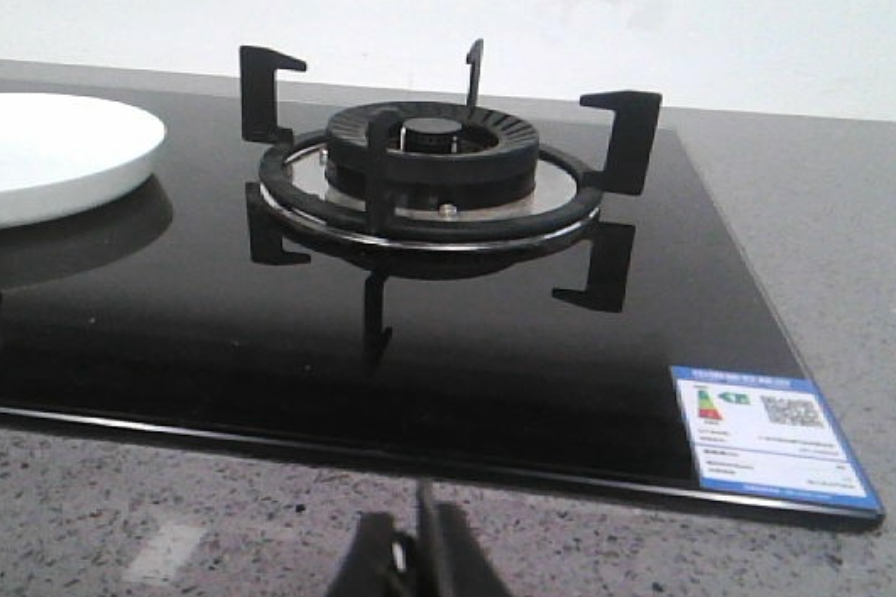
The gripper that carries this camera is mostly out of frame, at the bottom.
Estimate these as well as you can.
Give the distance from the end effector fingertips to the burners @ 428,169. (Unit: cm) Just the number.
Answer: 28.9
